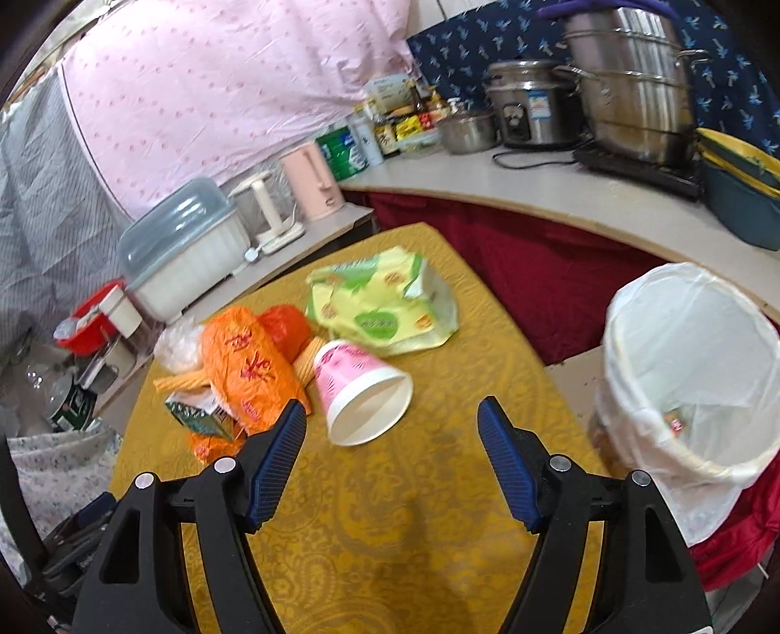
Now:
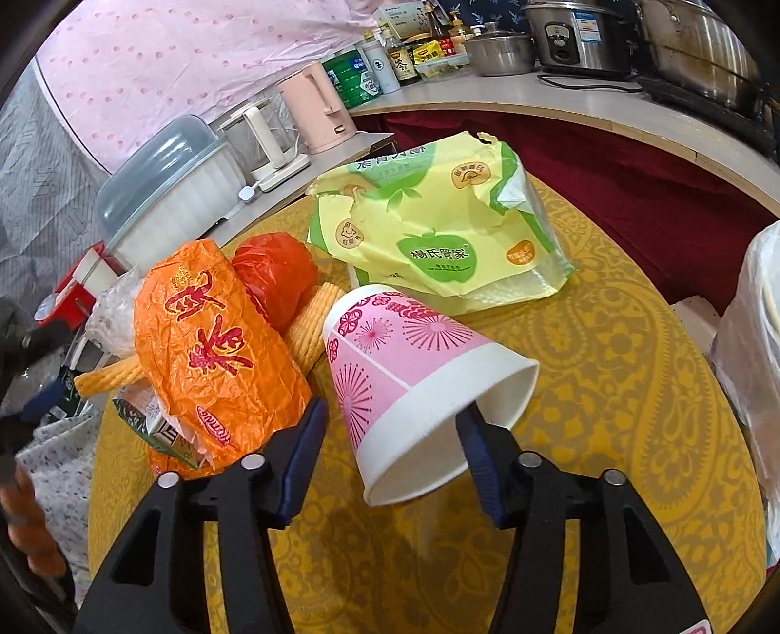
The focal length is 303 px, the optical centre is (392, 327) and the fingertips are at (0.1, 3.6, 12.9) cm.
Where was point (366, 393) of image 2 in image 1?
[332, 387]
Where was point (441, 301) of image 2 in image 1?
[377, 348]
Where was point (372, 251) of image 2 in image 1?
[340, 322]
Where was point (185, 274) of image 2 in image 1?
[236, 327]
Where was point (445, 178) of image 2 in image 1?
[381, 280]
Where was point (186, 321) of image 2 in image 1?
[238, 353]
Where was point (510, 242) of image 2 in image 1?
[419, 315]
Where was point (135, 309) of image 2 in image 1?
[201, 343]
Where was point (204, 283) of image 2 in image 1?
[248, 333]
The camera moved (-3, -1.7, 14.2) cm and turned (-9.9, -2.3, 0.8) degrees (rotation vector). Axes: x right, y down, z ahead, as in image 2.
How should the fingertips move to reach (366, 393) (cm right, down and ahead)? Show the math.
Same point in image 1: (332, 387)
Lens distortion: small
Corrected for the turn = (332, 387) rotated by (9.9, 2.3, -0.8) degrees = (346, 334)
Shift in y = 334 − 393 = -59 px
Pixels from centre = 334 − 327 = 7 px
Depth = (focal length × move down − pixels from centre × move ahead) ÷ shift = (303 × (-1.7) − 7 × 14.2) ÷ (-59) = (-515.1 − 99.4) ÷ (-59) = -614.5 ÷ (-59) = 10.4 cm
Right of the camera = (x − centre x) × depth ÷ focal length = (366 − 392) × 10.4 ÷ 303 = -0.9 cm
Down from the camera = (y − centre y) × depth ÷ focal length = (393 − 327) × 10.4 ÷ 303 = 2.3 cm
From the fingertips = (right, down, depth) − fingertips = (-0.9, 2.3, 10.4) − (0.1, 3.6, 12.9) = (-1.0, -1.3, -2.5) cm
Would closing now pinch that exact spot? no
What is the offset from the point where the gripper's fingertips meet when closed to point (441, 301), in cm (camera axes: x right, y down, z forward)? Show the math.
Same point in image 1: (377, 348)
Lens distortion: small
Corrected for the turn = (377, 348) rotated by (9.9, 2.3, -0.8) degrees = (389, 296)
Shift in x = 389 − 441 = -52 px
Pixels from centre = 389 − 392 = -3 px
Depth = (focal length × move right − pixels from centre × move ahead) ÷ shift = (303 × (-3) − (-3) × 14.2) ÷ (-52) = (-909 − (-42.6)) ÷ (-52) = -866.4 ÷ (-52) = 16.7 cm
Right of the camera = (x − centre x) × depth ÷ focal length = (441 − 392) × 16.7 ÷ 303 = 2.7 cm
Down from the camera = (y − centre y) × depth ÷ focal length = (301 − 327) × 16.7 ÷ 303 = -1.4 cm
From the fingertips = (right, down, depth) − fingertips = (2.7, -1.4, 16.7) − (0.1, 3.6, 12.9) = (2.6, -5.0, 3.8) cm
Would closing now pinch that exact spot? no
